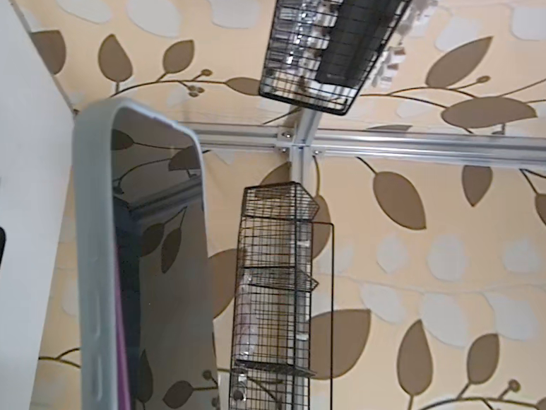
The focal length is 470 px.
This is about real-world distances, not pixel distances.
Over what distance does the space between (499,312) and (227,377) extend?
0.445m

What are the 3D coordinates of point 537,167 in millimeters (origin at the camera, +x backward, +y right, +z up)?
(-946, 435, 56)

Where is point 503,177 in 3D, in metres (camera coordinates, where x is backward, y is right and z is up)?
(-0.936, 0.379, 0.040)

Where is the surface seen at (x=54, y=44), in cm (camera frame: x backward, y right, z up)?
(-66.1, -32.9, 22.5)

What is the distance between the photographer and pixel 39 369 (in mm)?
723

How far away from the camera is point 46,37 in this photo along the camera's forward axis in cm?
64.7

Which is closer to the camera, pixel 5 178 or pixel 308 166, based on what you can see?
pixel 5 178

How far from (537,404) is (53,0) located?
2.916 ft

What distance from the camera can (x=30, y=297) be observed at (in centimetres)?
63.0

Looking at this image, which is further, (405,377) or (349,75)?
(405,377)

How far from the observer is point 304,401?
0.736m

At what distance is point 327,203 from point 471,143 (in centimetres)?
26.0

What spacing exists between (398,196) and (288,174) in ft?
0.628

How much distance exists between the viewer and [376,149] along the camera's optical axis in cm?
90.8

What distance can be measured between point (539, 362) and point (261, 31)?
2.080ft

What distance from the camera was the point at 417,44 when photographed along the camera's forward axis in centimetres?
69.8

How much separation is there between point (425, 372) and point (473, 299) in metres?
0.140

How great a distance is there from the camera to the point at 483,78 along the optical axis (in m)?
0.771

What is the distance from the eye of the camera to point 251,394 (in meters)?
0.656

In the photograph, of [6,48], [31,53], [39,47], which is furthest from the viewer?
[39,47]

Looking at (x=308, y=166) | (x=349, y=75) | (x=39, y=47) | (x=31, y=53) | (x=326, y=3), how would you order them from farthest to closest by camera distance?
(x=308, y=166) → (x=39, y=47) → (x=31, y=53) → (x=349, y=75) → (x=326, y=3)

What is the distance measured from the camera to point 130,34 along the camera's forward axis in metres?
0.651
